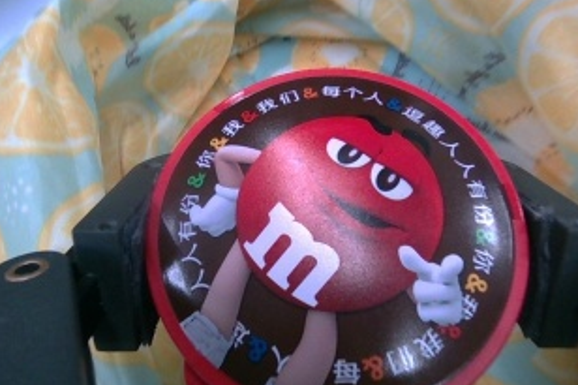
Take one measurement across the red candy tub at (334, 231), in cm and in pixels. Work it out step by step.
True span ≈ 6.8 cm
Opposite edges: (146, 231), (524, 228)
Span in pixels = sqrt((524 - 146)^2 + (231 - 228)^2) = 378 px
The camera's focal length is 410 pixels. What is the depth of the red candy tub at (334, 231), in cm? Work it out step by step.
Depth = focal length * true span / span in pixels = 410 * 6.8 / 378 = 7.4 cm
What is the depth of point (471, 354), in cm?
6.5
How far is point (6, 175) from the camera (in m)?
0.104
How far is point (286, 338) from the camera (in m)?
0.066
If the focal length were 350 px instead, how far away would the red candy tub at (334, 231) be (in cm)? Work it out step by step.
Depth = focal length * true span / span in pixels = 350 * 6.8 / 378 = 6.3 cm
